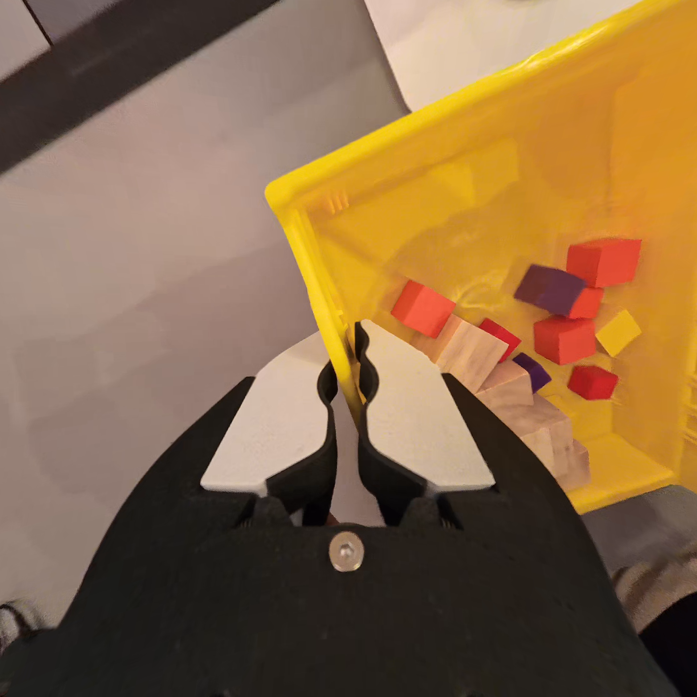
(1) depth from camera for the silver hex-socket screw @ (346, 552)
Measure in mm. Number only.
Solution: 51
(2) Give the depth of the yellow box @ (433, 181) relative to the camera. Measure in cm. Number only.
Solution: 17.2
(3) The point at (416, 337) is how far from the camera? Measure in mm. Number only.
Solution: 198
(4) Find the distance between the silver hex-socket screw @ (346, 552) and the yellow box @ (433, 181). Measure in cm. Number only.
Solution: 18.7
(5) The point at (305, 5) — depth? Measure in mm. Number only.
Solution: 198
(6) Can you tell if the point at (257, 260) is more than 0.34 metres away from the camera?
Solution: no
